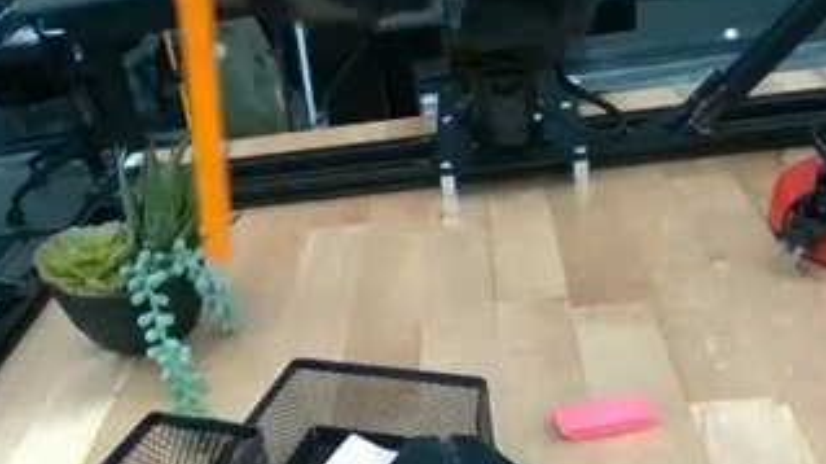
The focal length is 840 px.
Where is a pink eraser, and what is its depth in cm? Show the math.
Position in the image: (625, 416)
Edges: (558, 424), (653, 411)
Size in the image = √((653 − 558)² + (424 − 411)²) = 96 px
True size ≈ 4.8 cm
Depth = focal length × true size / size in the image = 840 × 4.8 / 96 = 42.0 cm
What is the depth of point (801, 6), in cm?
59.5
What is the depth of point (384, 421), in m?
0.43
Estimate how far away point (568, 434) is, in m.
0.42
